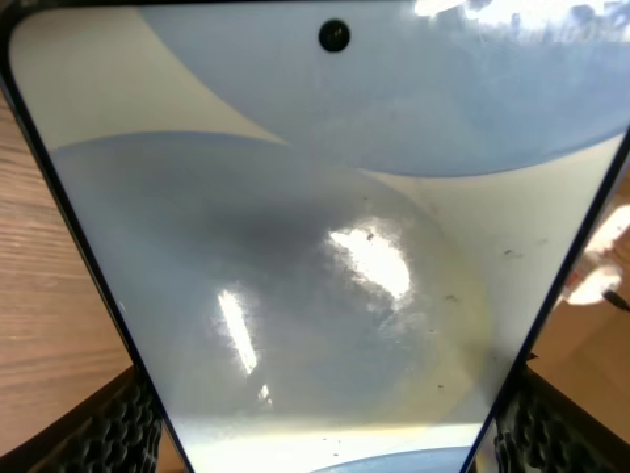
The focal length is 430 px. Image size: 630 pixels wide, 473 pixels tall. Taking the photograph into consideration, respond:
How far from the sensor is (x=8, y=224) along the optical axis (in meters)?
0.185

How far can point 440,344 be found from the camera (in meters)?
0.080

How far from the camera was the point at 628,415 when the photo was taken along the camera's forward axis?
732 mm

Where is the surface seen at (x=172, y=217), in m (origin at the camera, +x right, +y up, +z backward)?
(-0.021, 0.003, -0.062)

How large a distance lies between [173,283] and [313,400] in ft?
0.134

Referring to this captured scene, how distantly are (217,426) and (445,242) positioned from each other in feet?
0.218

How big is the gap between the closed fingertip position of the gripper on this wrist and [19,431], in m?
0.278

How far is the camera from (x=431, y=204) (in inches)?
2.46

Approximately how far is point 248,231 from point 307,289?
0.59 inches

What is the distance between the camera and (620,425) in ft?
2.423

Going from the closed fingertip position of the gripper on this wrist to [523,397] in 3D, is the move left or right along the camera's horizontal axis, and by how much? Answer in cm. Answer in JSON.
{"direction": "right", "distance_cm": 4.2}

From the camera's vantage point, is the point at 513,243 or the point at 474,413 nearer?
the point at 513,243

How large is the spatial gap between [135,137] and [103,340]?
0.238 metres

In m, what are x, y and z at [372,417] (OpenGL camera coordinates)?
(0.013, -0.040, -0.094)

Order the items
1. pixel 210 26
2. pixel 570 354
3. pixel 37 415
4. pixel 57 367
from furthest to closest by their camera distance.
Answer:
pixel 570 354, pixel 37 415, pixel 57 367, pixel 210 26

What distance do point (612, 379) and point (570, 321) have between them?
0.652 feet

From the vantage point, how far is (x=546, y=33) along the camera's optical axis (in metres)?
0.048

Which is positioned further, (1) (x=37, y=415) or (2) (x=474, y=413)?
(1) (x=37, y=415)

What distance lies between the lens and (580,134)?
0.184ft

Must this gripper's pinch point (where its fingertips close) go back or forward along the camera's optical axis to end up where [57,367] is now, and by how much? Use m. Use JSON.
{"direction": "forward", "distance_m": 0.156}

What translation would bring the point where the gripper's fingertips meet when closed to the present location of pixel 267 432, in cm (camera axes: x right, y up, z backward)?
(-0.9, -1.1, -0.2)

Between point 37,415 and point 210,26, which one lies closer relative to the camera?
point 210,26

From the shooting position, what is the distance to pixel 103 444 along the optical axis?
6.9cm

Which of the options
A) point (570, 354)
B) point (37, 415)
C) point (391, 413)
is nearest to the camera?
point (391, 413)

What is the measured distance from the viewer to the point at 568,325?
685mm

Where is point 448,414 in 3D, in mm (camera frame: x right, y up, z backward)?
(29, -39, -94)

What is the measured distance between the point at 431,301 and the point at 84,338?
0.237 metres
